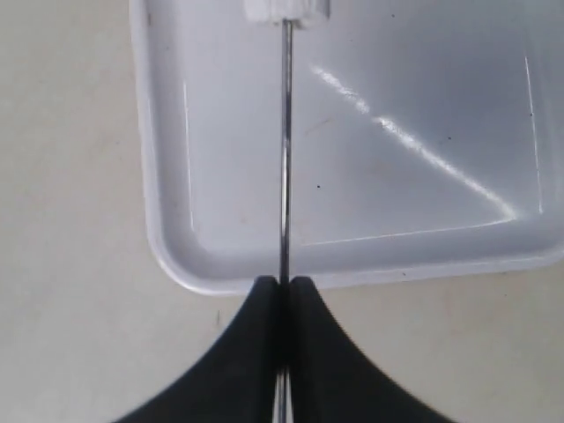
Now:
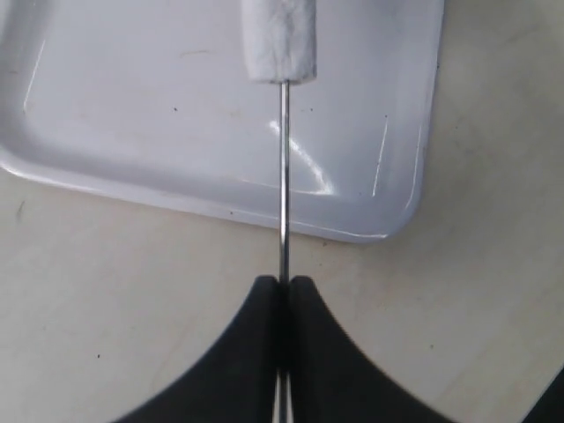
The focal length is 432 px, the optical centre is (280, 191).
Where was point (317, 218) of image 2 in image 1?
[494, 253]
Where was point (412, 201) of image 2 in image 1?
out of view
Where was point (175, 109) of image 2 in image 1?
[319, 185]
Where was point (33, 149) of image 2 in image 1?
[213, 265]
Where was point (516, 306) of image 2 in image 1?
out of view
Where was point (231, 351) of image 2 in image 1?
on the gripper
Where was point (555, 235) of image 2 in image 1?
out of view
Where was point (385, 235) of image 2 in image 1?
out of view
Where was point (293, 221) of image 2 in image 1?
[469, 264]
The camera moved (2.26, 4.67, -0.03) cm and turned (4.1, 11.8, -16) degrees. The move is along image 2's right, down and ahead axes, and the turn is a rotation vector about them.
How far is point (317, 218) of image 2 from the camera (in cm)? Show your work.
In image 1: (494, 253)
Lens distortion: small
Without the rotation = (494, 253) rotated by (-4.1, -11.8, 16) degrees = (368, 321)
Shift in y = 321 − 218 = 103 px
Pixels from centre = 321 − 191 = 130 px
Depth = (focal length × move down − pixels from centre × move ahead) / shift = (432 × 4.67 − 130 × (-0.03)) / 103 = (2017.44 − (-3.9)) / 103 = 2021.34 / 103 = 19.6 cm
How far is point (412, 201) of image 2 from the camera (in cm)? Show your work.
In image 1: out of view, so can't triangulate
Depth ≈ 21.5 cm
